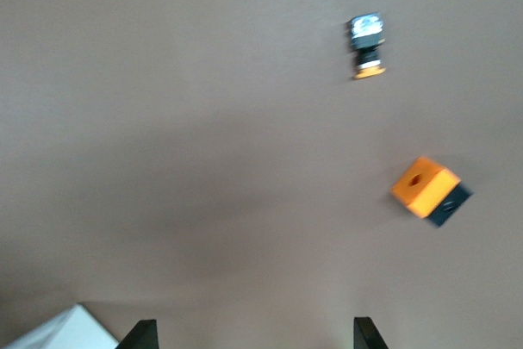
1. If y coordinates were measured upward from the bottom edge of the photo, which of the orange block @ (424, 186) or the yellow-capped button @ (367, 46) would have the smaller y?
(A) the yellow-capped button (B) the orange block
B
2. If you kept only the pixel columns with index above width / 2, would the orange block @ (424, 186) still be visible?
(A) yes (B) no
A
